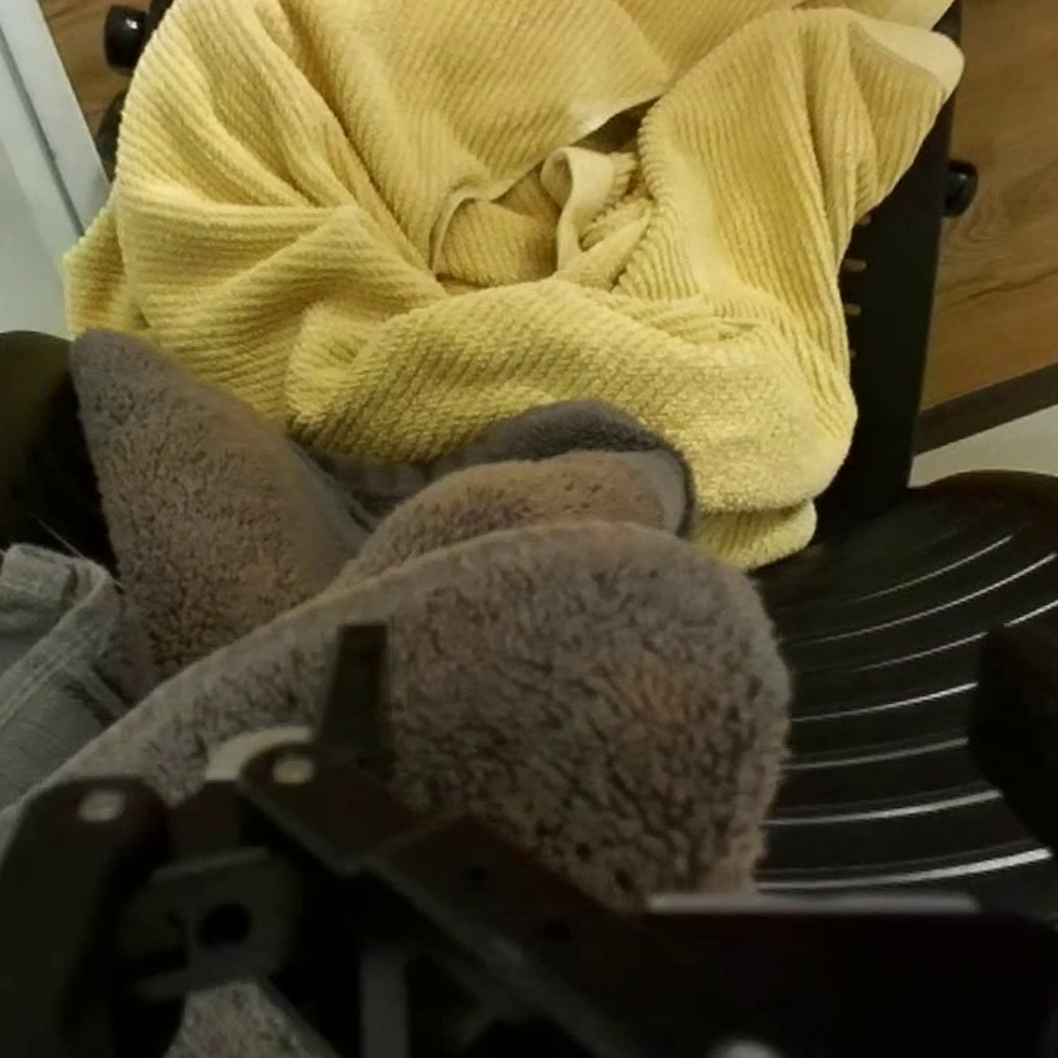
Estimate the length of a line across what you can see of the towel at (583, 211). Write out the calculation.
True size ≈ 37.7 cm
Edge pixels: (133, 86), (835, 281)
Size in pixels = √((835 - 133)² + (281 - 86)²) = 729 px
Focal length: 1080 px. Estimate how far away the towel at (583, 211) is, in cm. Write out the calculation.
Depth = focal length · true size / size in pixels = 1080 · 37.7 / 729 = 55.9 cm
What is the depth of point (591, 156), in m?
0.542
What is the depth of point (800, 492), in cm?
47.6
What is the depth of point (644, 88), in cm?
56.2
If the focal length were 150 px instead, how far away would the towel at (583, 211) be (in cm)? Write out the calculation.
Depth = focal length · true size / size in pixels = 150 · 37.7 / 729 = 7.8 cm
